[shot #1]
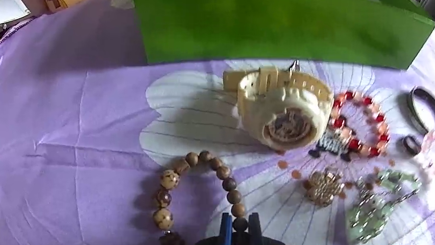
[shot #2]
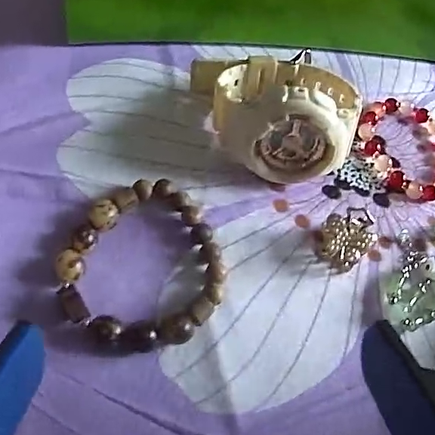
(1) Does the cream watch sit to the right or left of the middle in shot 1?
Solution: right
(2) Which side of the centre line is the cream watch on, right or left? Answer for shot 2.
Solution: right
